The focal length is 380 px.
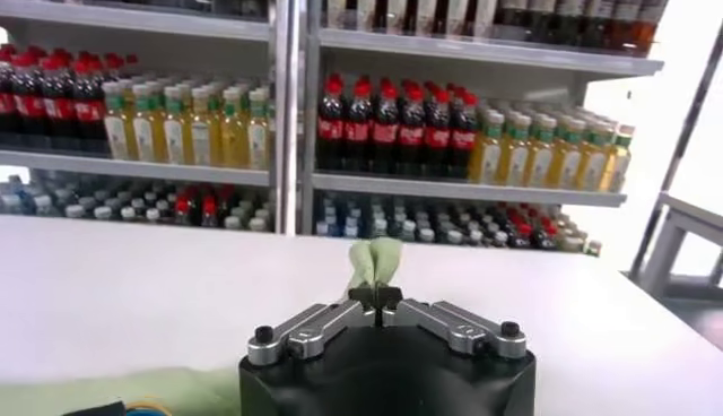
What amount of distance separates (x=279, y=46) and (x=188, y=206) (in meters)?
0.52

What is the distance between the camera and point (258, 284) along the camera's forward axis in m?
0.38

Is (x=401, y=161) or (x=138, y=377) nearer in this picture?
(x=138, y=377)

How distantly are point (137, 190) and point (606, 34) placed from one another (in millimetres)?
1414

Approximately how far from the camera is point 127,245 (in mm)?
424

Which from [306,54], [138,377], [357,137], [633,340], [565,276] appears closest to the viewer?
[138,377]

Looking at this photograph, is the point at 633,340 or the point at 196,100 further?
the point at 196,100

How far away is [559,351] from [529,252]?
194mm

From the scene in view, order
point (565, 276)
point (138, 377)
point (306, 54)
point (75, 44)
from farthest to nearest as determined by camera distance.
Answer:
point (75, 44) > point (306, 54) > point (565, 276) > point (138, 377)

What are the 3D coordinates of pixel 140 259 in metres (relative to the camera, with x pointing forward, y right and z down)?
(0.400, -0.242, 0.051)

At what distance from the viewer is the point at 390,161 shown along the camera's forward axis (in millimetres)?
1013

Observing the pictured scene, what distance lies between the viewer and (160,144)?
3.209ft

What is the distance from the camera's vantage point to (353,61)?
119.3cm

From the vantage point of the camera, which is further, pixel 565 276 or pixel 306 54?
pixel 306 54

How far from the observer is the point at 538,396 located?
0.28 m

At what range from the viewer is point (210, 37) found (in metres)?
1.17

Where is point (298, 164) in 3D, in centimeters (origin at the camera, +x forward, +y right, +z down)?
(97.4, -17.5, -12.4)

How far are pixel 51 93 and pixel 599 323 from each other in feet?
4.00

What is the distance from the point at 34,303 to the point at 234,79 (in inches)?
38.24

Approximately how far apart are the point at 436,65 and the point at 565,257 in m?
0.90

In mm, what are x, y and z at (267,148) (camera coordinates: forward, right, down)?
(975, -258, -166)

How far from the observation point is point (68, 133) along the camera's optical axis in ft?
3.14

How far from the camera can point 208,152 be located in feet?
3.20
